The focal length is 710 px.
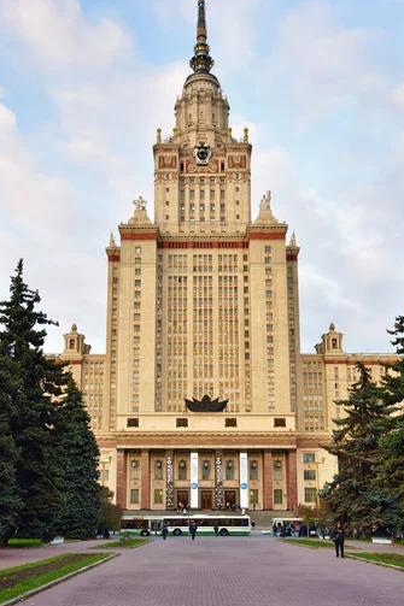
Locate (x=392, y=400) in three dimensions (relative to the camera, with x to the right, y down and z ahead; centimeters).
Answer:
(1065, 547, 3980)

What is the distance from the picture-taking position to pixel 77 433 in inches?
2019

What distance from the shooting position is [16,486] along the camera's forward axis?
35.7 m

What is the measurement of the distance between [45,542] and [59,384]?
9056 mm

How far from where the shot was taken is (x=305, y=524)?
65.3 meters

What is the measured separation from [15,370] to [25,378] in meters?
3.66

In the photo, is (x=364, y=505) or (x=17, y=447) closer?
(x=17, y=447)

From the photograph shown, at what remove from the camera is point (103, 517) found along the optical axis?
192ft

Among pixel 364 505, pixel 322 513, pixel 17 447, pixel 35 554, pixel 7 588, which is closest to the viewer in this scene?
pixel 7 588

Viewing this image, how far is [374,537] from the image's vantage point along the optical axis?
4657 cm

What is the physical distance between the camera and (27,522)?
3688 centimetres

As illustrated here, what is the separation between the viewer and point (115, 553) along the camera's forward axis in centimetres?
3170

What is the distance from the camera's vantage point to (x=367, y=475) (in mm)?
47925

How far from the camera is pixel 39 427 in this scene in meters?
38.0

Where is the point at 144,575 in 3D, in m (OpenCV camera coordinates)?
(-1.82, 8.56, 22.18)

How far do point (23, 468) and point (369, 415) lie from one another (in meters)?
24.4

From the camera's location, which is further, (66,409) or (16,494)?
(66,409)

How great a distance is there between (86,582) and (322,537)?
4295 centimetres

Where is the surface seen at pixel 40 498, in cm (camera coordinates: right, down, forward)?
(-848, 1025, 3703)

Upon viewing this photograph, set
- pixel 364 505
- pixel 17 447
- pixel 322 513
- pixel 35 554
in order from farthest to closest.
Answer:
pixel 322 513 → pixel 364 505 → pixel 17 447 → pixel 35 554

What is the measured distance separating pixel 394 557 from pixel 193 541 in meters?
25.1

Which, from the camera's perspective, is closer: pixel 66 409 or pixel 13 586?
pixel 13 586

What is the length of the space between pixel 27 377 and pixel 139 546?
12088mm
